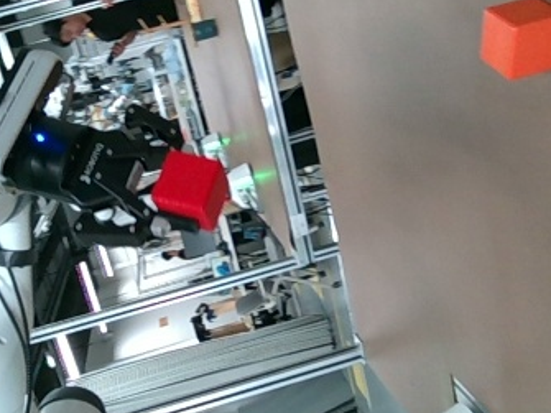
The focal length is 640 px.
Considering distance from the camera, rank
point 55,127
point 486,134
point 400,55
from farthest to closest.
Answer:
point 400,55 > point 486,134 > point 55,127

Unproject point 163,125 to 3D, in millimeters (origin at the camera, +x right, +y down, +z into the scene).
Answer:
(-105, -75, 593)

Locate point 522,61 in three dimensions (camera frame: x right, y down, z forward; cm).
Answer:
(21.3, -12.5, 56.2)

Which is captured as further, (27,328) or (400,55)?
(400,55)

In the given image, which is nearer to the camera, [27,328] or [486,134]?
[27,328]

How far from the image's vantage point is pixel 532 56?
0.56m

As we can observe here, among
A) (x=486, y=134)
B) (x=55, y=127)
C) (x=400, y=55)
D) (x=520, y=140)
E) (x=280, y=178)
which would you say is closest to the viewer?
(x=55, y=127)

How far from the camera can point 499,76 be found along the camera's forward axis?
67.3 cm

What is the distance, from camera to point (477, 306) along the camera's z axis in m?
0.88

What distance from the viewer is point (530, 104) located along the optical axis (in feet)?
2.07

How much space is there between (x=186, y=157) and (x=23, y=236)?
0.21 metres

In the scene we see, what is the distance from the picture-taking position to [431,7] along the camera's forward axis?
2.539 ft

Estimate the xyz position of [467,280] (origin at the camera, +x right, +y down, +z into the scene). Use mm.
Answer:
(264, 102, 889)

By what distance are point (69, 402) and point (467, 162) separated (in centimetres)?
63.8

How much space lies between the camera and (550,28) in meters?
0.55

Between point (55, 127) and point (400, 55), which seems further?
point (400, 55)

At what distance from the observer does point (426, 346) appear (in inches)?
44.62

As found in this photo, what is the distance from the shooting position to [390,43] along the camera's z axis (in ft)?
3.04

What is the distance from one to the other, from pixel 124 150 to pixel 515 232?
0.45m

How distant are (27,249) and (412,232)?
630mm

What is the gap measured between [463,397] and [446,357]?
6.6cm

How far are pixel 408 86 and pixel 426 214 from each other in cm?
19.5

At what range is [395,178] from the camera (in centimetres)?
106.3
